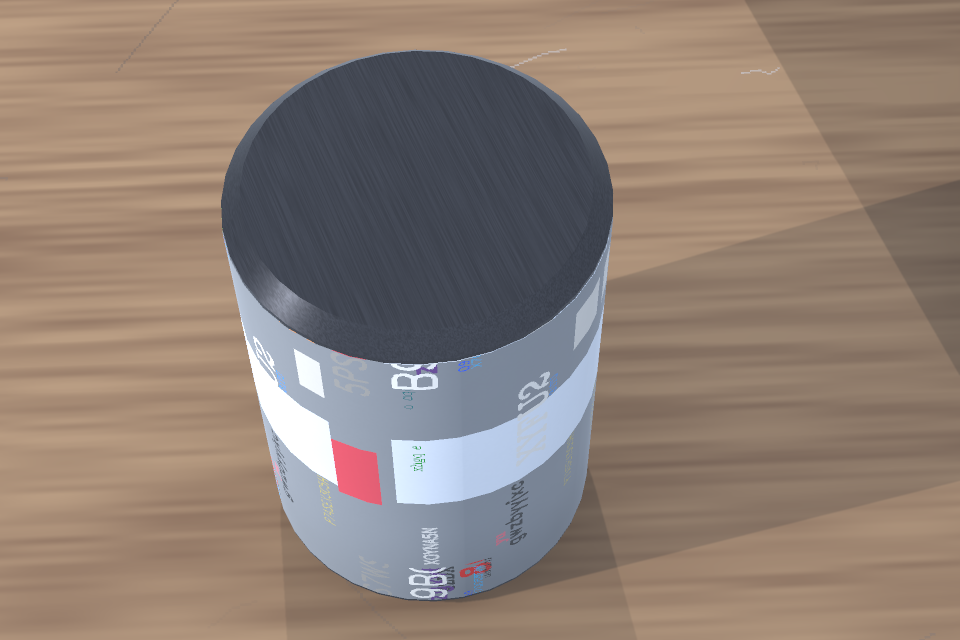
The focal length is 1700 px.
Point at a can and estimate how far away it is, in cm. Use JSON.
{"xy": [423, 314], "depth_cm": 30.2}
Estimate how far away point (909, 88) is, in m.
0.476
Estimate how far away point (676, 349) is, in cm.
42.8
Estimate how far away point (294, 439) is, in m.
0.346
